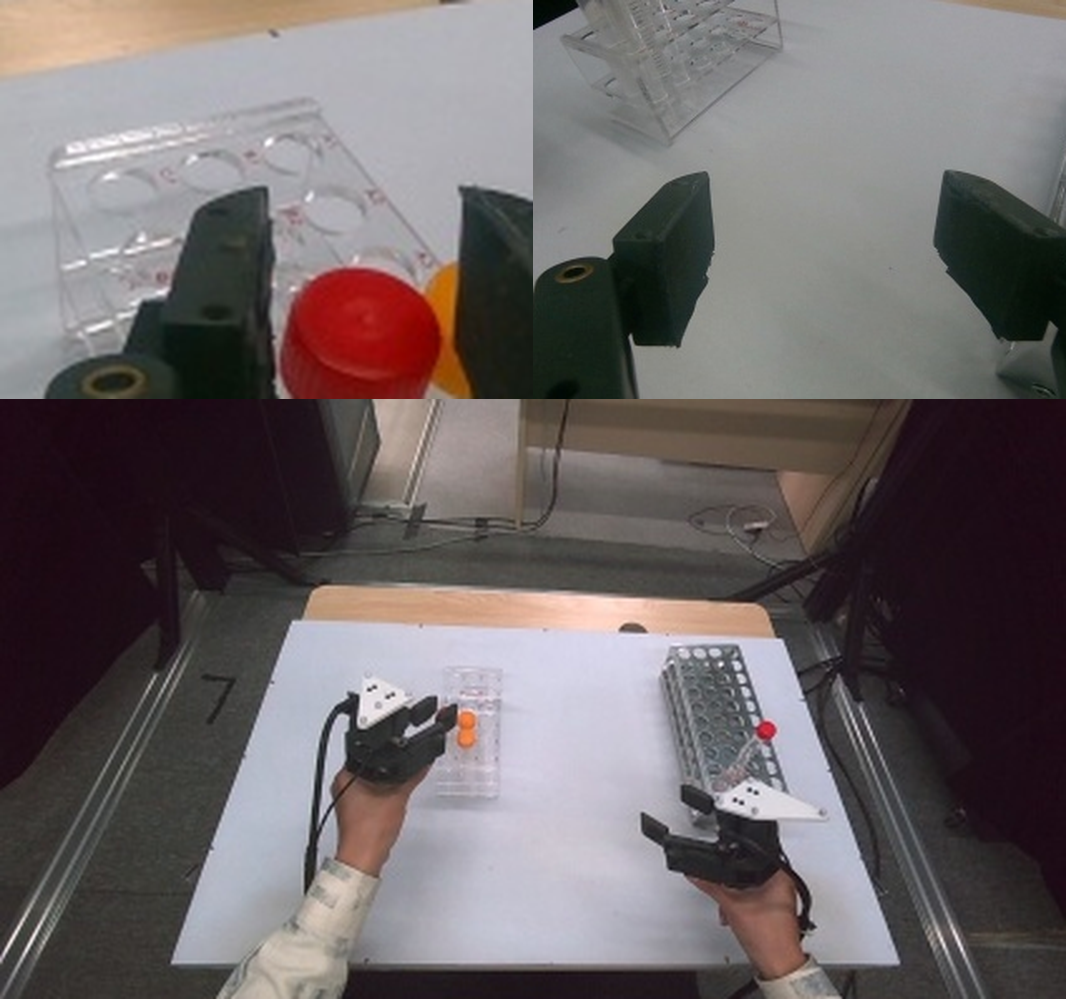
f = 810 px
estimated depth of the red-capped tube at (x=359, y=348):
89 mm.
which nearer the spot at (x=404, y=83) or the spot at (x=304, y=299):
The spot at (x=304, y=299).
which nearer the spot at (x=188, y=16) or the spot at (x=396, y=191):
The spot at (x=396, y=191).
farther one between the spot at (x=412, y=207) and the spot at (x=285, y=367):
The spot at (x=412, y=207).
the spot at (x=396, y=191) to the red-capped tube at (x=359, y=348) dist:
239 mm.
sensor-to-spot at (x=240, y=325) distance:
77 mm.
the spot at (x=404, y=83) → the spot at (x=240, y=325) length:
318 mm.
